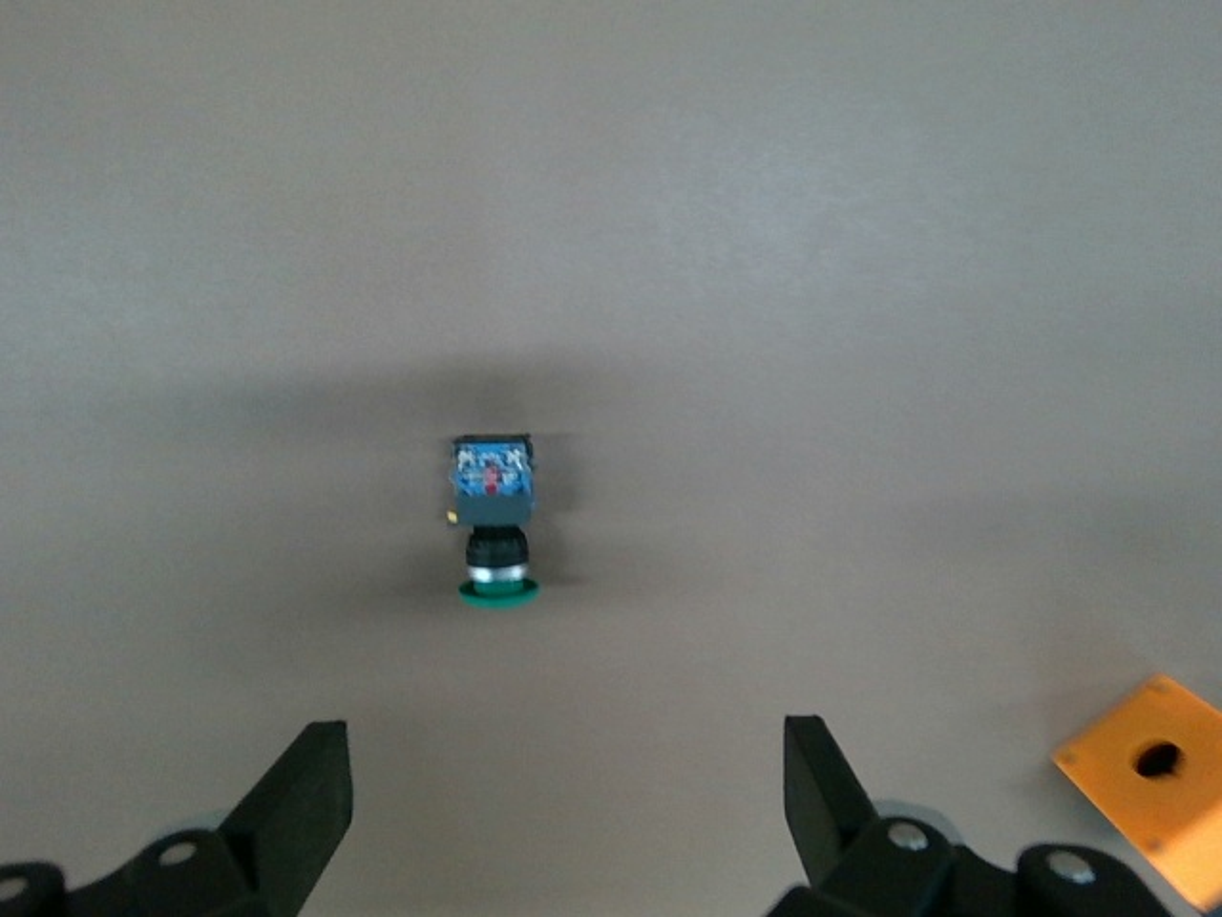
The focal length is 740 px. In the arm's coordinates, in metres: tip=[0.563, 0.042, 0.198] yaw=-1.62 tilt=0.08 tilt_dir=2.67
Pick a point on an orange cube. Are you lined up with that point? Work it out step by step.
Orange cube: pixel (1152, 778)
Going straight down, the gripper lands at: (603, 507)
Gap right in the picture ~ 0.254 m
Gap up in the picture ~ -0.123 m
Picture right, in the arm's axes = (cos(yaw), sin(yaw)) = (cos(-1.62), sin(-1.62)) = (-0.049, -0.999)
Picture up, in the arm's axes = (-sin(yaw), cos(yaw)) = (0.999, -0.049)
Move = gap right * picture right + gap up * picture up = 0.254 * (-0.049, -0.999) + (-0.123) * (0.999, -0.049) = (-0.135, -0.248) m
New position = tip + move = (0.563, 0.042) + (-0.135, -0.248) = (0.428, -0.206) m
Distance to move = sqrt((-0.135)**2 + (-0.248)**2) = 0.282 m
Lined up (within 0.02 m)? 0.282 >= 0.02, so no
